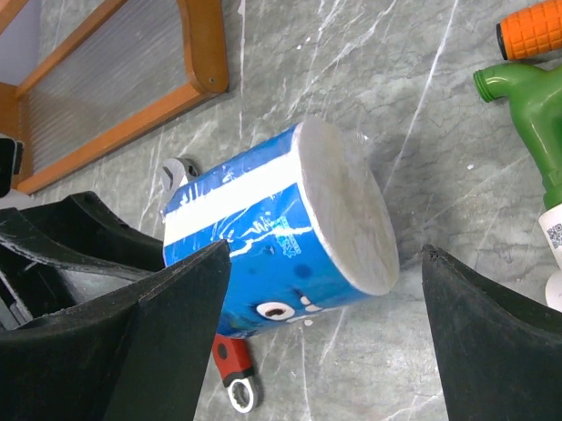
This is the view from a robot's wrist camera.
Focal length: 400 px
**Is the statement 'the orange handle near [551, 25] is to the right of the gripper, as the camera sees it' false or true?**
true

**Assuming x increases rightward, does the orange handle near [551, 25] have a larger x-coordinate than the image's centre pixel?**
yes

